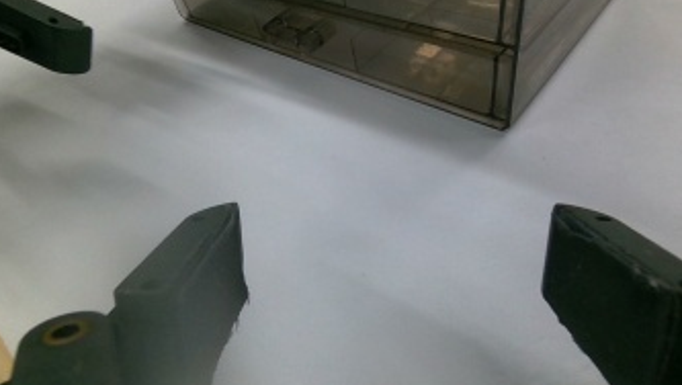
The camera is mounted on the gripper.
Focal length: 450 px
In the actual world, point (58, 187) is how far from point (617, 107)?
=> Around 253 millimeters, point to point.
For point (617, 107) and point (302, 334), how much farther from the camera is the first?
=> Approximately 34 millimeters.
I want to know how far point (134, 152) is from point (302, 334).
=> roughly 136 millimeters
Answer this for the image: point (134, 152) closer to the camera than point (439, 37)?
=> No
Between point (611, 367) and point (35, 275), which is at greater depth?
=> Farther: point (35, 275)
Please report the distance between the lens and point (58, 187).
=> Somewhere near 217 millimeters.
